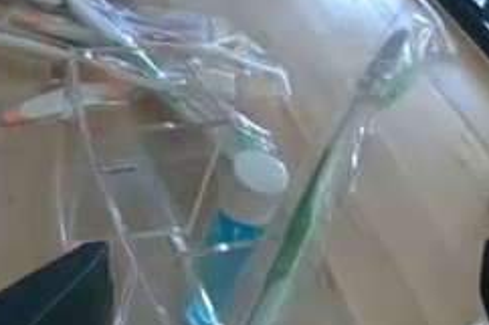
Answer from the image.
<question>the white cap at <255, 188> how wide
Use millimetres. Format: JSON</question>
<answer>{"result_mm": 21}</answer>
